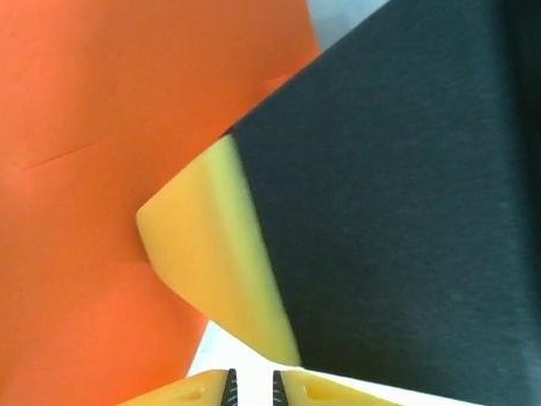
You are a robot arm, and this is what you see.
- How do pixel (505,121) and pixel (184,73) compare, which is closer to the camera?
= pixel (505,121)
- How do pixel (260,259) and pixel (93,298) compare, which is closer to the camera?
= pixel (260,259)
- How do pixel (166,22) and pixel (298,69) compare, which is closer to the camera?
= pixel (166,22)
- How far from the camera would you say pixel (118,171) is, in cm? Just the number.
= 8.9
- What is the direct line distance between pixel (505,121) and pixel (260,259), in cm? Just the number.
= 3.4
- Say how far pixel (93,298) is from pixel (298,69). I need it in cm. Just the number.
= 7.0
